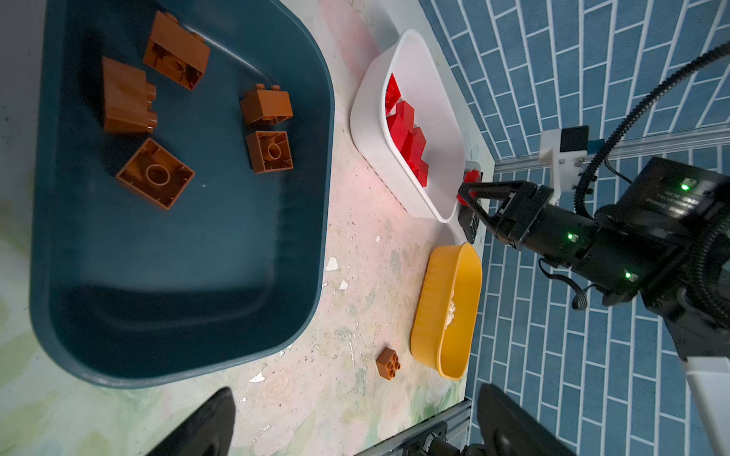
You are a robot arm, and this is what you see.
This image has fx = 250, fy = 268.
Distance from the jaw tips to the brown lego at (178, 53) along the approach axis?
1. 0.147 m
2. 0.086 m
1
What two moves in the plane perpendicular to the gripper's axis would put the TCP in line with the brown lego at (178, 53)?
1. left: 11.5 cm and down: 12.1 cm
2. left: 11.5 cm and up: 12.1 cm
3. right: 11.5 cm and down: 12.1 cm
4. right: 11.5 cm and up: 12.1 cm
2
